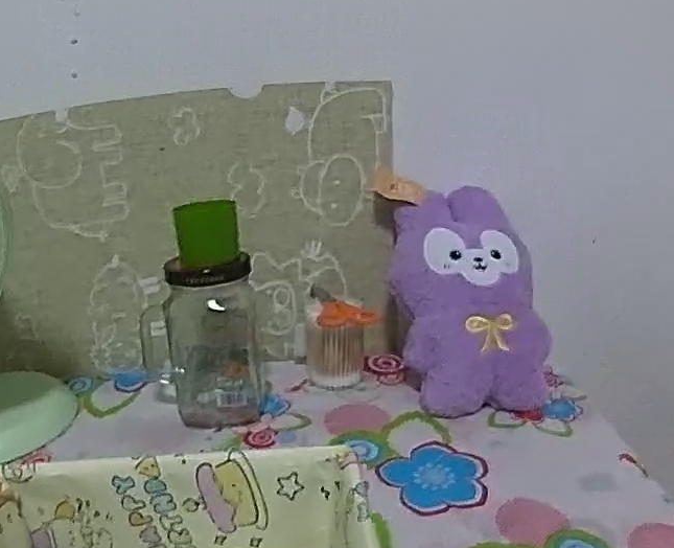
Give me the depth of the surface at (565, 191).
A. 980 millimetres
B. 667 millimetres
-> B. 667 millimetres
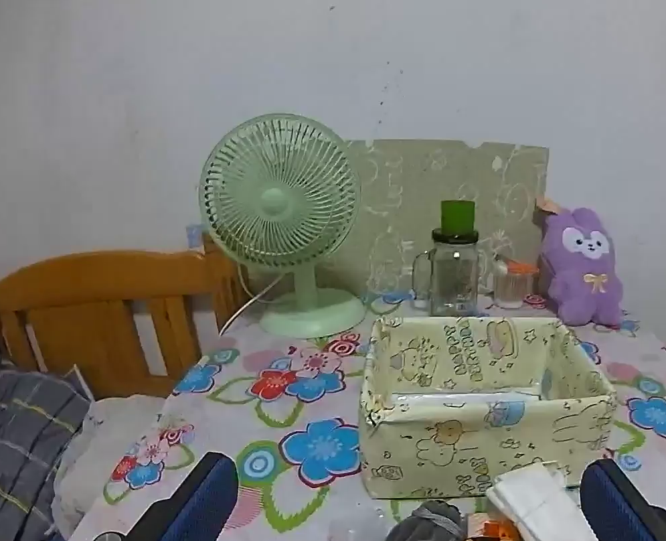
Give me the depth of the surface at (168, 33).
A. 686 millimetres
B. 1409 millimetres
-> A. 686 millimetres
